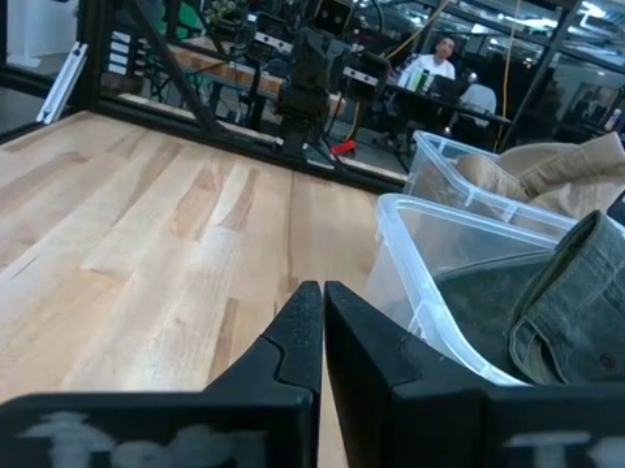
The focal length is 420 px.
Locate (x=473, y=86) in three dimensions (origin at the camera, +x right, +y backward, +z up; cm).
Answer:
(164.9, -444.2, 152.2)

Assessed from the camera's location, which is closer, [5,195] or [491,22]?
[5,195]

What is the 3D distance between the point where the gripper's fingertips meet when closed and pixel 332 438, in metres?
0.21

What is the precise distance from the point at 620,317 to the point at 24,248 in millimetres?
470

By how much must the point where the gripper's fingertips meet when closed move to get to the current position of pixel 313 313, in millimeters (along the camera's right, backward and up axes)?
(-4, 24, 2)

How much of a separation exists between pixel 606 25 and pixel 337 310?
560.3 centimetres

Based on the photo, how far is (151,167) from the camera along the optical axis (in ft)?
1.92

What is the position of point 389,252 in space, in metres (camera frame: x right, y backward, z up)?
(0.043, -0.242, -0.011)

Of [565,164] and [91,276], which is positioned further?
[565,164]

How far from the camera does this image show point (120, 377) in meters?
0.27

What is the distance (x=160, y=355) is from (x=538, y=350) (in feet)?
0.86

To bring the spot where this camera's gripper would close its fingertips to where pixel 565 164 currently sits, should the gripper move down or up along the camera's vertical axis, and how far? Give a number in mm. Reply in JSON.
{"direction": "up", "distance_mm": 94}

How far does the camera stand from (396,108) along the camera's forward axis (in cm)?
452.6

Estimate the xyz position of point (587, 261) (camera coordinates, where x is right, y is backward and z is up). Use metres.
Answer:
(0.188, -0.298, -0.019)

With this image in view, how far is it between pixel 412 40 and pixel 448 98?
689 mm

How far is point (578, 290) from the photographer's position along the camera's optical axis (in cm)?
29.7

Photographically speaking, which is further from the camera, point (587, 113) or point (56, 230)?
point (587, 113)

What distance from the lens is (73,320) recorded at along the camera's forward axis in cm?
30.1

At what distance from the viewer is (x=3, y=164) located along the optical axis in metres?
0.46

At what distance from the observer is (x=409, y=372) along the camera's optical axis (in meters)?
0.06

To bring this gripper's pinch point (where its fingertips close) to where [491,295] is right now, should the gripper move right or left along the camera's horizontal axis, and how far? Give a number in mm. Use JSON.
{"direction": "right", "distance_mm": 122}

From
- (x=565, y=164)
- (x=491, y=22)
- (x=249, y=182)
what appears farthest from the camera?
(x=491, y=22)

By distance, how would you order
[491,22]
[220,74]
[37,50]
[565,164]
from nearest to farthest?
[565,164], [220,74], [37,50], [491,22]

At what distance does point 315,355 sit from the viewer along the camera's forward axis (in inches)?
2.71

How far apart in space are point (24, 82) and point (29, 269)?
518 mm

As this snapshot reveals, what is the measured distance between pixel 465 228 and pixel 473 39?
479.0cm

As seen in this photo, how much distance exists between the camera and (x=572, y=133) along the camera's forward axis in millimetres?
4522
